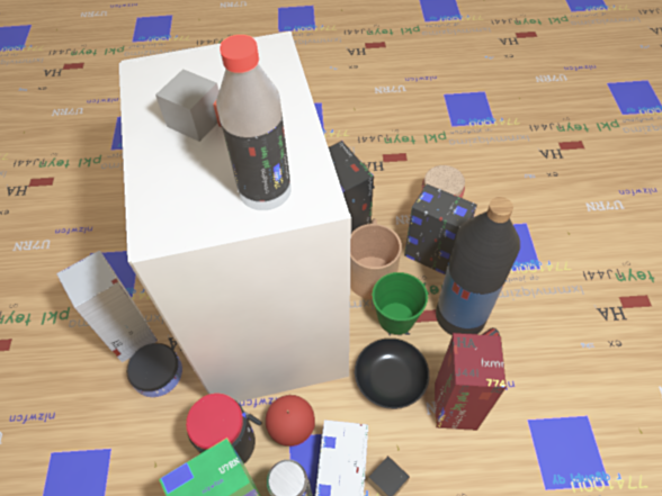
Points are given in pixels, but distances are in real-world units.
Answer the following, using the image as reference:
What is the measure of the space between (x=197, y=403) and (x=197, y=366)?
59 mm

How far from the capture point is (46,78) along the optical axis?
137.3cm

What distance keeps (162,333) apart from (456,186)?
0.57m

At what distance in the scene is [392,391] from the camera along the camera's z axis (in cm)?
91.8

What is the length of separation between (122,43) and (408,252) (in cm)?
94.1

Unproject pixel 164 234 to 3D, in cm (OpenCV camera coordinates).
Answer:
(-16.6, -1.4, 56.5)

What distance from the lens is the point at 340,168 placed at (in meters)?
0.96

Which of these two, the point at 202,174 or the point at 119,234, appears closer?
the point at 202,174

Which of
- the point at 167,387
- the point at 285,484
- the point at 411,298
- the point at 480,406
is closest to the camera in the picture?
the point at 285,484

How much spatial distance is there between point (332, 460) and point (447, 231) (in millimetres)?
403

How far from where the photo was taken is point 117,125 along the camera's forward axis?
127.6 cm

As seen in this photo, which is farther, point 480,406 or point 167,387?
point 167,387

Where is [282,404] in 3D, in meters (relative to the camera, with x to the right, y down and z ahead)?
(-0.073, 0.234, 0.845)

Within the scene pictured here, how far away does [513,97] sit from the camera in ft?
4.25

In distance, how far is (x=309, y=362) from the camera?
0.85 m

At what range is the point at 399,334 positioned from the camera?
97.3 cm

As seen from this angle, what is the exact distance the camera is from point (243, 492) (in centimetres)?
70.7
